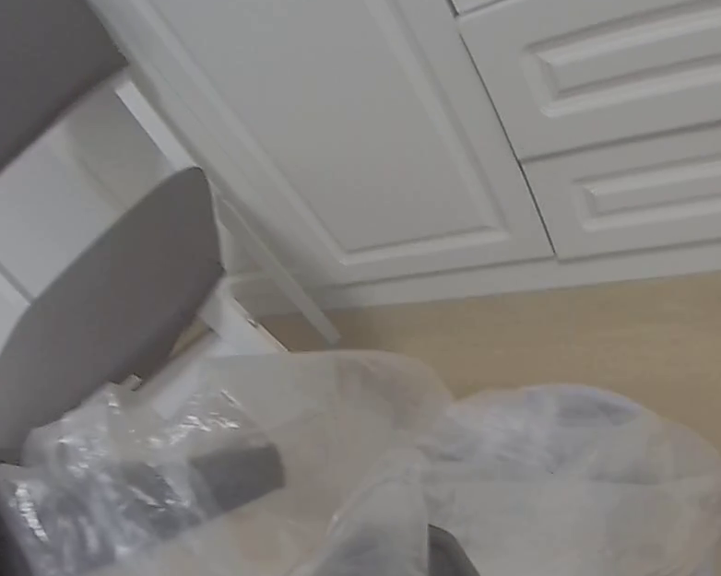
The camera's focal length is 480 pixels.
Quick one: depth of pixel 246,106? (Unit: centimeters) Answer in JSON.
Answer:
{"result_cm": 61.4}
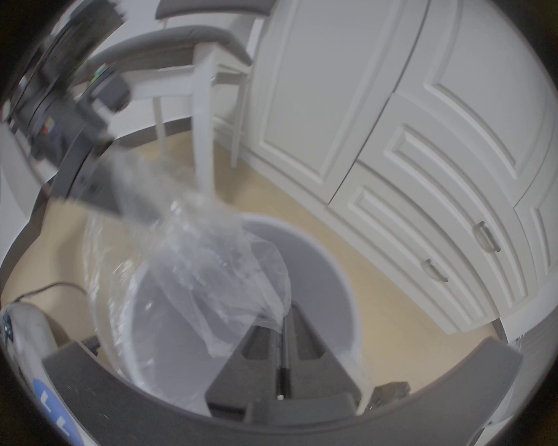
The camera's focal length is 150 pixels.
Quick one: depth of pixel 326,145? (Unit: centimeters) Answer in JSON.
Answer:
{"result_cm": 39.1}
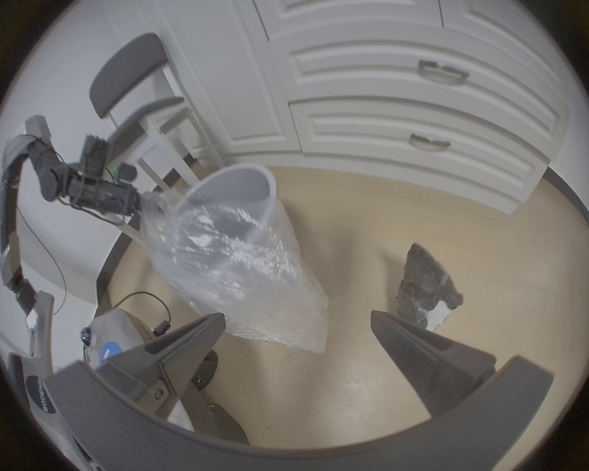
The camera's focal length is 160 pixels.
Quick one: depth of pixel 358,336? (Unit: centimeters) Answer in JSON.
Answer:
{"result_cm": 28.2}
